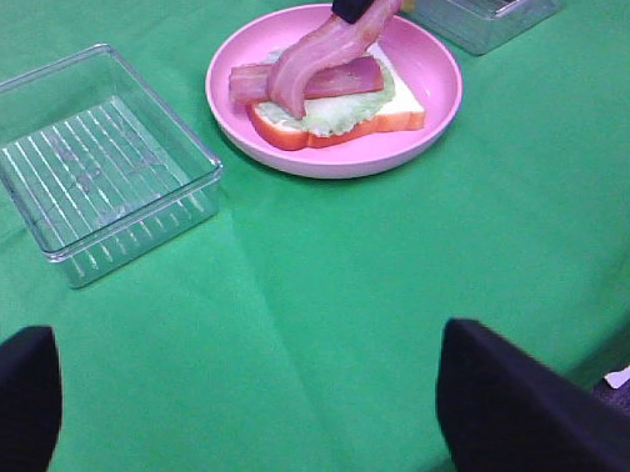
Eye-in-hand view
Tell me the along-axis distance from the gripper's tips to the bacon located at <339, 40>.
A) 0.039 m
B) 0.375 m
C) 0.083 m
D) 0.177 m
B) 0.375 m

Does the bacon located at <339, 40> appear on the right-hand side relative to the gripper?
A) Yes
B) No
A) Yes

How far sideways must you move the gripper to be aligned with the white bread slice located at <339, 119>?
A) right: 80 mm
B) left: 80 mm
A) right: 80 mm

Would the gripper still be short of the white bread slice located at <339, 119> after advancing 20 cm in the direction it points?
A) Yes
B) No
A) Yes

